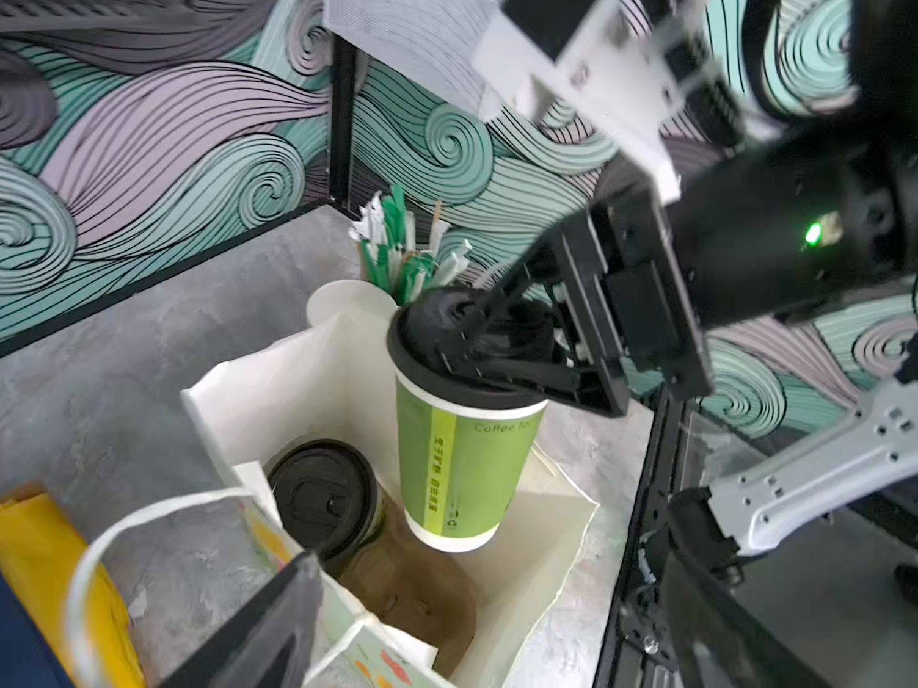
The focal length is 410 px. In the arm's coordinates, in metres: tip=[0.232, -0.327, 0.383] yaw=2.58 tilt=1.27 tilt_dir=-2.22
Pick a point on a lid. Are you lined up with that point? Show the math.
Lid: pixel (324, 485)
Going straight down, the gripper lands: below the picture
Gap right in the picture ≈ -0.072 m
Gap up in the picture ≈ 0.120 m
Picture right, in the arm's axes = (cos(yaw), sin(yaw)) = (cos(2.58), sin(2.58)) = (-0.846, 0.533)
Picture up, in the arm's axes = (-sin(yaw), cos(yaw)) = (-0.533, -0.846)
Move = gap right * picture right + gap up * picture up = -0.072 * (-0.846, 0.533) + 0.120 * (-0.533, -0.846) = (-0.003, -0.140) m
Goal = tip + move = (0.232, -0.327) + (-0.003, -0.140) = (0.229, -0.467) m
Distance to move = sqrt((-0.003)^2 + (-0.140)^2) = 0.140 m
Lined up (within 0.02 m)? 0.140 >= 0.02, so no
